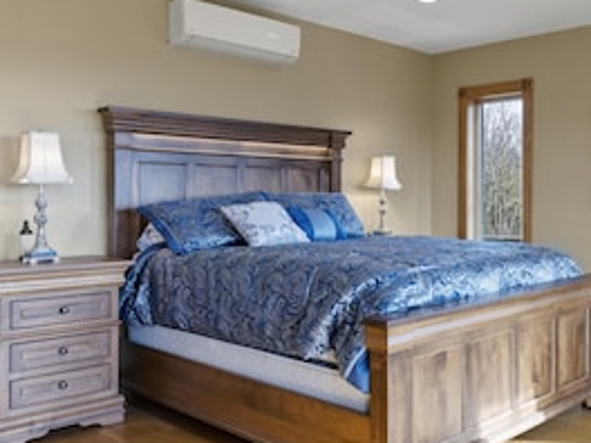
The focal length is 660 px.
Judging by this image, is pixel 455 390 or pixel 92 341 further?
pixel 92 341

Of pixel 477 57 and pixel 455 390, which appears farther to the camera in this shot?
pixel 477 57

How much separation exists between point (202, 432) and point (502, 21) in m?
3.46

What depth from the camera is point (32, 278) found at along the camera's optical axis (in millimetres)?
3472

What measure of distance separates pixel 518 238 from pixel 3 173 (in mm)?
3645

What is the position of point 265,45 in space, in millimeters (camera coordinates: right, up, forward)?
(-167, 1198, 4632)

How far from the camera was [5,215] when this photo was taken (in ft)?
13.0

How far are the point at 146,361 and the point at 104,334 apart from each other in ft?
0.97

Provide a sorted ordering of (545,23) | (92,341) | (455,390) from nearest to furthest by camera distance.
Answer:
(455,390) < (92,341) < (545,23)

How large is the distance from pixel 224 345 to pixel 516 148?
10.6ft

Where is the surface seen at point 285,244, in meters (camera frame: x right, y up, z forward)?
(-0.02, -0.13, 3.80)

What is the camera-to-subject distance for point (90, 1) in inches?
165

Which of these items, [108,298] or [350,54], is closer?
[108,298]

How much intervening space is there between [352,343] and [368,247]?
43.2 inches

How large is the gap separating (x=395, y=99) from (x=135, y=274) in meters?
2.76

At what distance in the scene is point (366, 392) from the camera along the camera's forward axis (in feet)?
8.09

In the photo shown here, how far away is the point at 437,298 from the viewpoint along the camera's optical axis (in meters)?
2.65

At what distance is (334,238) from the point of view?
4.35 meters

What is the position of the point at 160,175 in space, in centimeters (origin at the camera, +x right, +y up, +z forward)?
(-78, 29, 440)

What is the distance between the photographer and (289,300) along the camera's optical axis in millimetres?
2853

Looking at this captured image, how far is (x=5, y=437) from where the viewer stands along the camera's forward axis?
3.45m

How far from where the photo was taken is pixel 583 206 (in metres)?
4.75

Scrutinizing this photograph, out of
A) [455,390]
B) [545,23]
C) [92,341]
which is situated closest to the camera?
[455,390]
